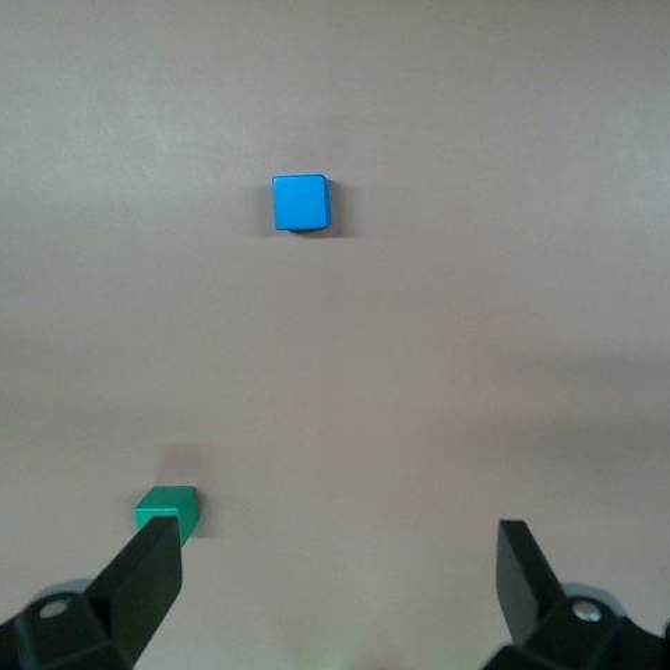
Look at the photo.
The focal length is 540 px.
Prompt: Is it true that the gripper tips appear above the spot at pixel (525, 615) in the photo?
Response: yes

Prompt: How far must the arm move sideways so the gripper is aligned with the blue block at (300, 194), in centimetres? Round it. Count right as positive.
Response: -6

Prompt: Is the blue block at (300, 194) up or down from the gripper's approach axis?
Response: up

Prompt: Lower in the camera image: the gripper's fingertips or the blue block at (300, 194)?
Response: the gripper's fingertips

